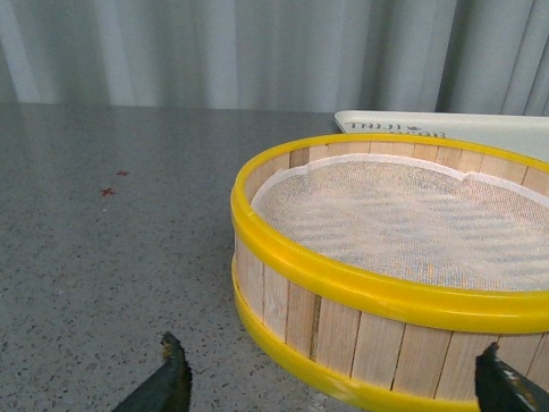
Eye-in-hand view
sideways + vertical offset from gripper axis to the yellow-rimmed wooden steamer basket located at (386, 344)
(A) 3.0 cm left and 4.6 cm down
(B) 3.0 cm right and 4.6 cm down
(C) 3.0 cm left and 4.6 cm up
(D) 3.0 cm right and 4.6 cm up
(B) 3.0 cm right and 4.6 cm down
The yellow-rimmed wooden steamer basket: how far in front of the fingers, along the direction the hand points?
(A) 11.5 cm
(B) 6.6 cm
(B) 6.6 cm
